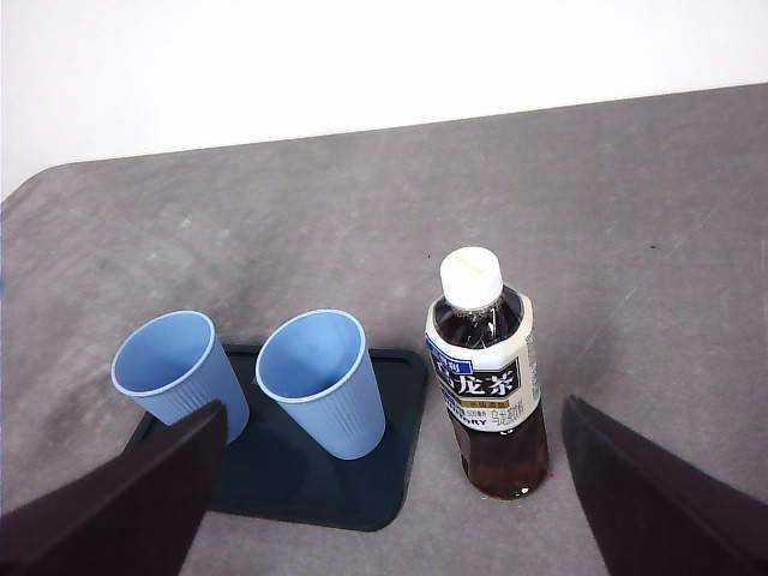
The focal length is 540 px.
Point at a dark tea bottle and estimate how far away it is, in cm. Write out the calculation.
Position in the image: (481, 321)
Opposite edges: (440, 378), (536, 367)
Span in pixels = √((536 − 440)² + (378 − 367)²) = 97 px
Real span ≈ 5.4 cm
Depth = focal length × real span ÷ span in pixels = 540 × 5.4 ÷ 97 = 30.1 cm
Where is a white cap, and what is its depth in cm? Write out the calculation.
Position in the image: (471, 275)
Opposite edges: (465, 247), (477, 308)
Span in pixels = √((477 − 465)² + (308 − 247)²) = 62 px
Real span ≈ 3.3 cm
Depth = focal length × real span ÷ span in pixels = 540 × 3.3 ÷ 62 = 28.7 cm
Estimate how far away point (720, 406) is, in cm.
40.4
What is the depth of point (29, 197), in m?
0.919
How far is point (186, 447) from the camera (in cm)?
10.1
